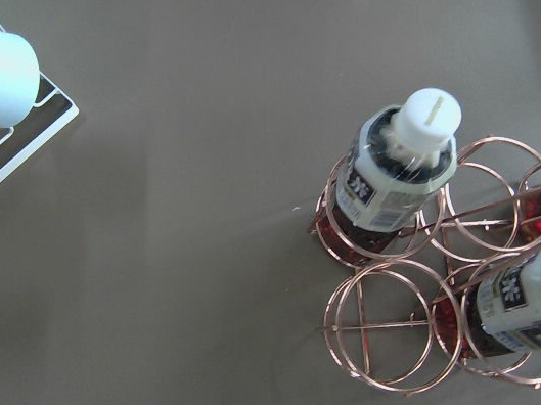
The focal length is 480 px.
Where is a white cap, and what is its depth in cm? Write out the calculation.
Pixel: (426, 121)
Opposite edges: (407, 147), (448, 93)
Size in pixels = sqrt((448 - 407)^2 + (147 - 93)^2) = 68 px
True size ≈ 3.4 cm
Depth = focal length * true size / size in pixels = 480 * 3.4 / 68 = 24.0 cm
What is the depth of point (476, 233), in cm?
45.7
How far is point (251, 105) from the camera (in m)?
0.482
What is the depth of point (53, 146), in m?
0.461
